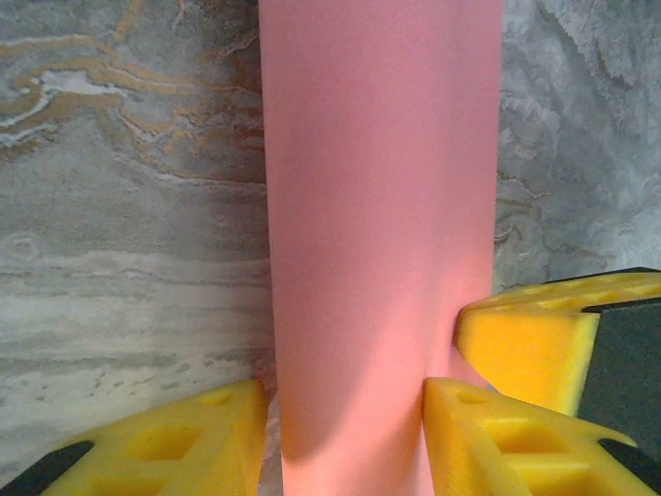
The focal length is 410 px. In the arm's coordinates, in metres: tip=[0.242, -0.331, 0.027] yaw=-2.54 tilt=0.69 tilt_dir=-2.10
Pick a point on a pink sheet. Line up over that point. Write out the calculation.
Pink sheet: at (382, 87)
Where the gripper would land: (341, 401)
Offset right in the image ≈ 0.003 m
Offset up in the image ≈ 0.067 m
Image right, in the arm's axes = (cos(yaw), sin(yaw)) = (cos(-2.54), sin(-2.54)) = (-0.824, -0.566)
Image up, in the arm's axes = (-sin(yaw), cos(yaw)) = (0.566, -0.824)
Move = offset right · image right + offset up · image up = 0.003 · (-0.824, -0.566) + 0.067 · (0.566, -0.824) = (0.035, -0.057) m
Goal = tip + move = (0.242, -0.331) + (0.035, -0.057) = (0.277, -0.388) m
Length of the move = √(0.035² + (-0.057)²) = 0.067 m
Already lined up (within 0.02 m)? 0.067 ≥ 0.02, so no
